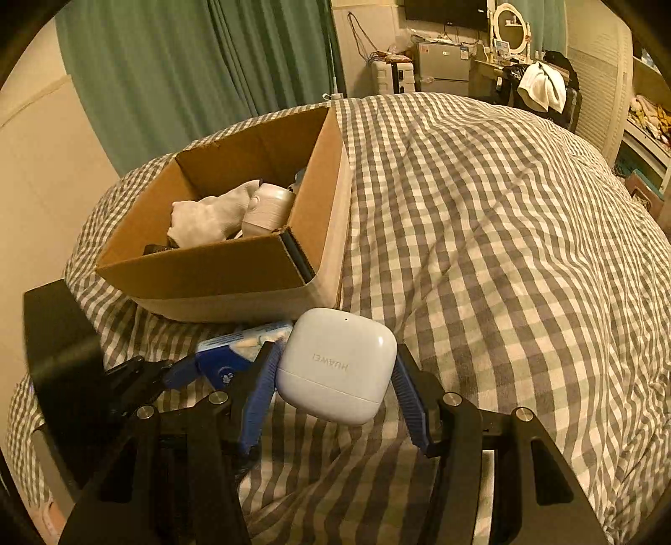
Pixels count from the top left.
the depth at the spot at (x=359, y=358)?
99 millimeters
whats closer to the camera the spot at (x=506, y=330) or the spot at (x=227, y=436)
the spot at (x=227, y=436)
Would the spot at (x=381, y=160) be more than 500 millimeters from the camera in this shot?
no
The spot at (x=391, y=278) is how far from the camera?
199 millimeters
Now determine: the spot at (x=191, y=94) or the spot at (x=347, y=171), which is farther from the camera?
the spot at (x=191, y=94)
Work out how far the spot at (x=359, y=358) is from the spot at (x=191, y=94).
1663 millimeters
